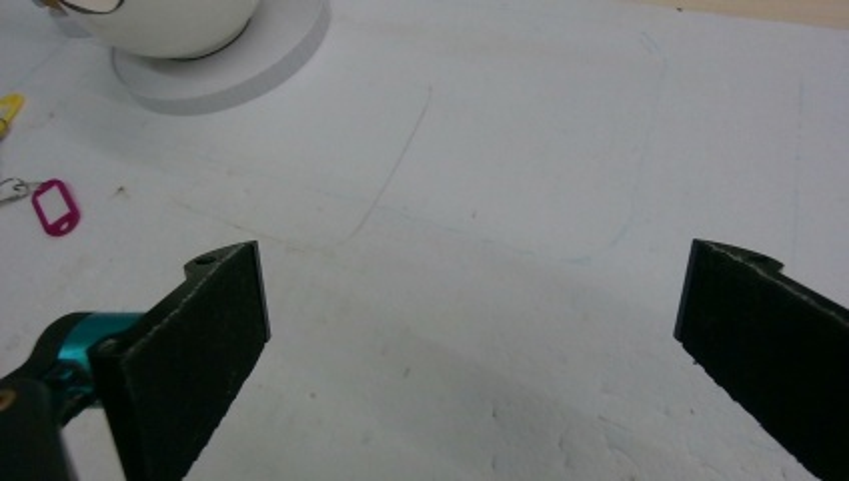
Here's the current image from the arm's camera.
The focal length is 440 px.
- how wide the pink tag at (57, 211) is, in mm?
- 24 millimeters
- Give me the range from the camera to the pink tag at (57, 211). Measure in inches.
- 10.8 inches
